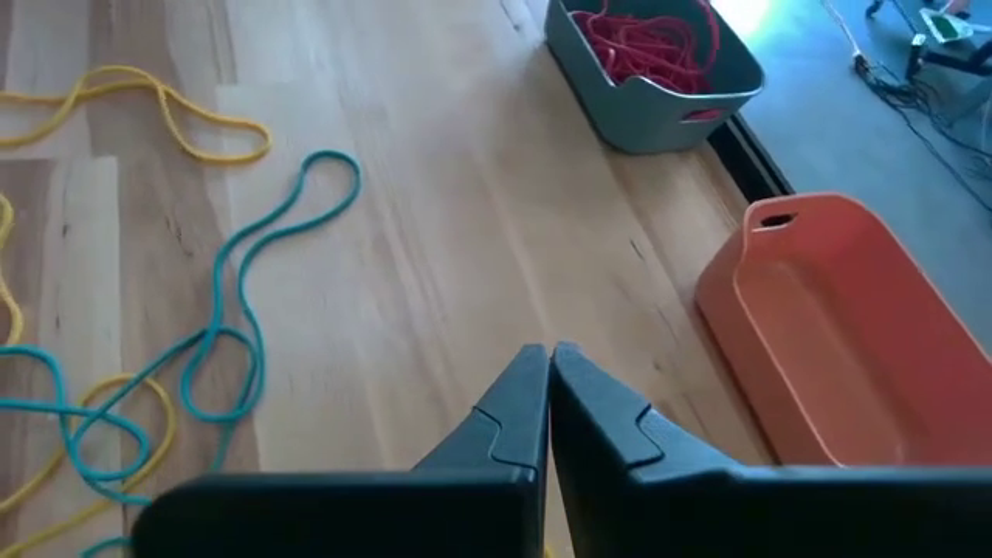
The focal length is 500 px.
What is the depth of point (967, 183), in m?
2.174
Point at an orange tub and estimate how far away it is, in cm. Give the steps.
Position in the image: (859, 361)
Opposite edges: (749, 400), (940, 297)
Apparent size = sqrt((940 - 749)^2 + (400 - 297)^2) = 217 px
Actual size ≈ 11.3 cm
Distance = focal length * actual size / apparent size = 500 * 11.3 / 217 = 26.0 cm
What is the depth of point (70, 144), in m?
0.231
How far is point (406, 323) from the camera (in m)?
0.234
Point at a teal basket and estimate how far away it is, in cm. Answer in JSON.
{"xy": [639, 113], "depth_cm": 30.1}
